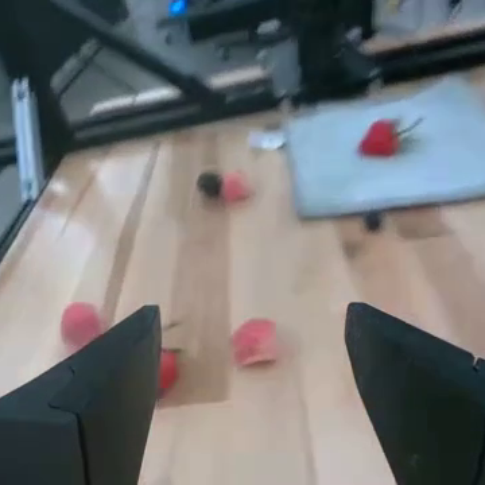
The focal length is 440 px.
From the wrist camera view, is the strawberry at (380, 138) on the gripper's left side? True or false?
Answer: false
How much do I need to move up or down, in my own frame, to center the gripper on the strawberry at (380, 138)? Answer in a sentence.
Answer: Aligning the fingers with the strawberry at (380, 138), as seen in the wrist camera, takes a vertical move of 0.007 metres up.
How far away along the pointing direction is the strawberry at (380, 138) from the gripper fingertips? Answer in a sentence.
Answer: To be level with the strawberry at (380, 138), the gripper must still advance 0.307 metres.
